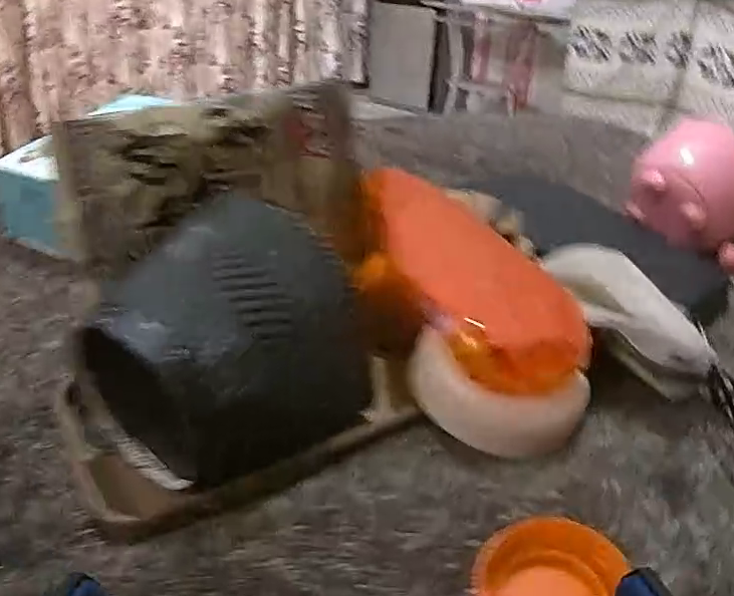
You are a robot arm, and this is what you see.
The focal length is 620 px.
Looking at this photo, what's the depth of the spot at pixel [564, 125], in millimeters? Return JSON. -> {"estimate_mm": 495}
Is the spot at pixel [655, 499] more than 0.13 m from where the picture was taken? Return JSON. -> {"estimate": true}
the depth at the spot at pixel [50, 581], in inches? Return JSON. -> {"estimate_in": 5.3}
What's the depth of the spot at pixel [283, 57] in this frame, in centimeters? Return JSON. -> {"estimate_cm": 271.5}
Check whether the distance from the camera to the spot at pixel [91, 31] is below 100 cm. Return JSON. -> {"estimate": false}
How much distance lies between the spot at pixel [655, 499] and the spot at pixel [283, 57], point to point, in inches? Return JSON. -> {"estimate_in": 112.0}
